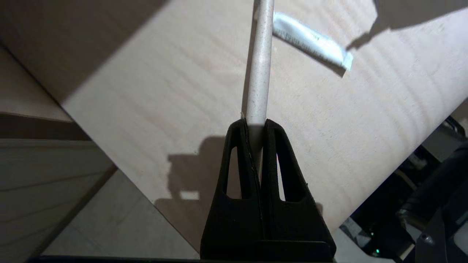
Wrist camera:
The small toothpaste tube length? Use cm. Answer in a sentence.
My estimate is 6.1 cm.
Camera-to-small toothpaste tube range? Use cm. Tell me briefly.
Estimated at 15.6 cm.
